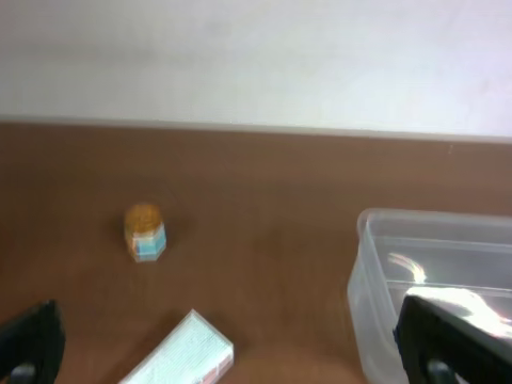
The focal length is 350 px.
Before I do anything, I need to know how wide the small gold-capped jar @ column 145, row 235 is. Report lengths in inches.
About 1.7 inches
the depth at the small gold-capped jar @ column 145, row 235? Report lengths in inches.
About 14.8 inches
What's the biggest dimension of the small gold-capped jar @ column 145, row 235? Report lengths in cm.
About 6.7 centimetres
